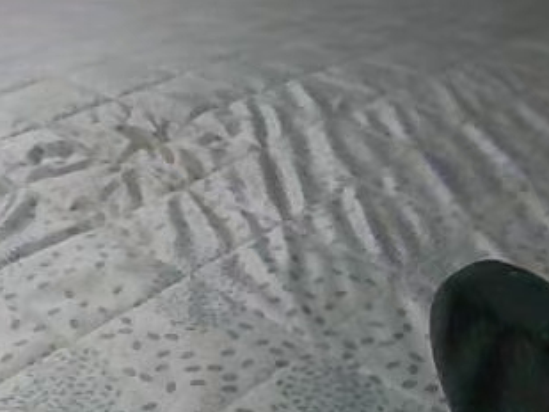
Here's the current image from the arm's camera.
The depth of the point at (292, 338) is 41.2 centimeters.
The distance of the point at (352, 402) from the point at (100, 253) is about 20.2 centimeters.
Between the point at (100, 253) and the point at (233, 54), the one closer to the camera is the point at (100, 253).
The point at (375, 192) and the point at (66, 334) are 27.5 centimeters apart.
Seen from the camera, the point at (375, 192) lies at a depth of 57.3 centimeters.
